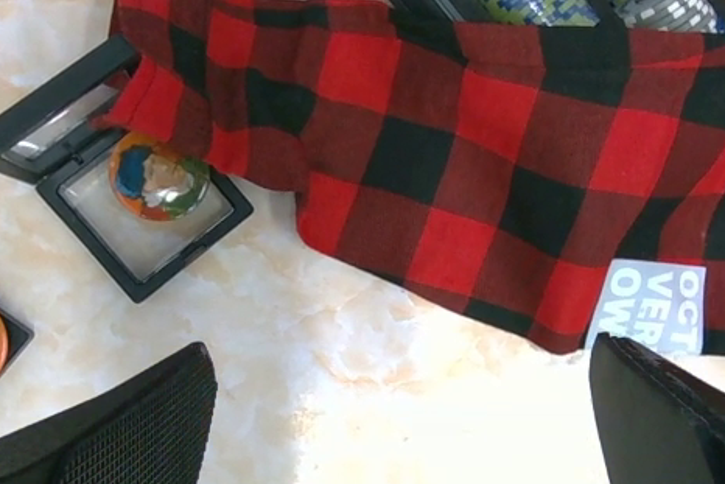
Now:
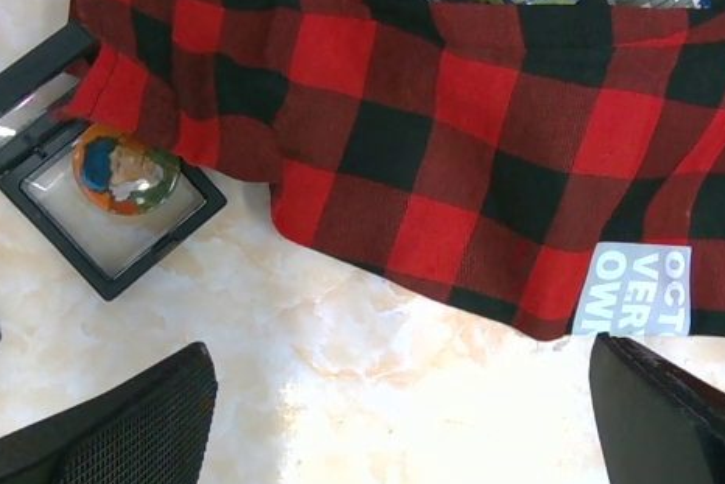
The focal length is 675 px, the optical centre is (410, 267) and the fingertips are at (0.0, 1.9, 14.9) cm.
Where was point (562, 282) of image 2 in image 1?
[577, 297]
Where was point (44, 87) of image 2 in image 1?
[85, 97]
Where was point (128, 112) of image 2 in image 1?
[164, 122]
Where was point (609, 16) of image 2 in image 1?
[627, 38]
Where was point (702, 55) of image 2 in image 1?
[717, 78]
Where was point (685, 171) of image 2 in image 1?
[701, 193]
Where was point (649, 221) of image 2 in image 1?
[664, 240]
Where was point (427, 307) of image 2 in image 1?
[444, 317]
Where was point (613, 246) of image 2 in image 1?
[628, 263]
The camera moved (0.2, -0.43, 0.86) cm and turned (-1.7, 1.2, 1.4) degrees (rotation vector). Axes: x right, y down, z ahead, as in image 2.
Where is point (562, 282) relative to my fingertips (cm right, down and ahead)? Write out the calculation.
In image 1: (577, 297)
Lens distortion: small
Without the rotation = (577, 297) rotated by (1.7, -1.2, -1.4) degrees = (562, 273)
Disparity in y = 273 − 282 = -9 px, too small to triangulate
Depth by eye ≈ 32.7 cm
Right of the camera = (x − centre x) × depth / focal length = (562 − 410) × 32.7 / 675 = 7.4 cm
Down from the camera = (y − centre y) × depth / focal length = (282 − 267) × 32.7 / 675 = 0.7 cm
Offset = (right, down, depth) − fingertips = (7.4, 0.7, 32.7) − (0.0, 1.9, 14.9) = (7.4, -1.2, 17.8) cm
If I closed now, would that point be between the fingertips? no
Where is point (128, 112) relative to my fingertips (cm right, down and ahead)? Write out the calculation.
In image 1: (164, 122)
Lens distortion: small
Without the rotation = (164, 122) rotated by (1.7, -1.2, -1.4) degrees = (142, 106)
Disparity in x = 142 − 128 = 14 px
Pixels from centre = 142 − 410 = -268 px
Depth = (focal length × move right − pixels from centre × move ahead) / disparity = (675 × 0.2 − (-268) × 0.86) / 14 = (135 − (-230.48)) / 14 = 365.48 / 14 = 26.1 cm
Right of the camera = (x − centre x) × depth / focal length = (128 − 410) × 26.1 / 675 = -10.9 cm
Down from the camera = (y − centre y) × depth / focal length = (112 − 267) × 26.1 / 675 = -6.0 cm
Offset = (right, down, depth) − fingertips = (-10.9, -6.0, 26.1) − (0.0, 1.9, 14.9) = (-10.9, -7.9, 11.2) cm
If I closed now, would that point be between the fingertips? no
